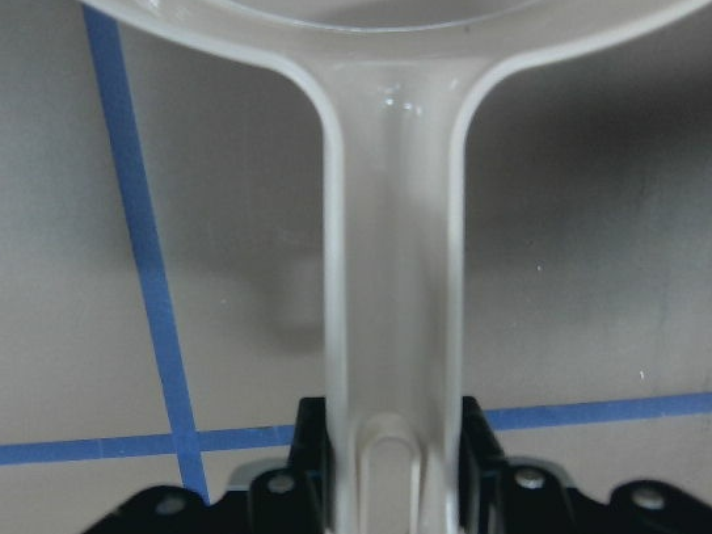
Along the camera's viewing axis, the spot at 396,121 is 15.8cm out.
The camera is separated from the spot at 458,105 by 15.1cm.
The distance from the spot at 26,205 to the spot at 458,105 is 15.1cm.
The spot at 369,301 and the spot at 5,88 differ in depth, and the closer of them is the spot at 369,301.
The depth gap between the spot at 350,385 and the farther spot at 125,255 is 5.9cm.
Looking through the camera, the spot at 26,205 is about 20.9cm away.
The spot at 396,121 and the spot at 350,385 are 6.9cm apart.
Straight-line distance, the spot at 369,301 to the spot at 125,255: 10.3cm.
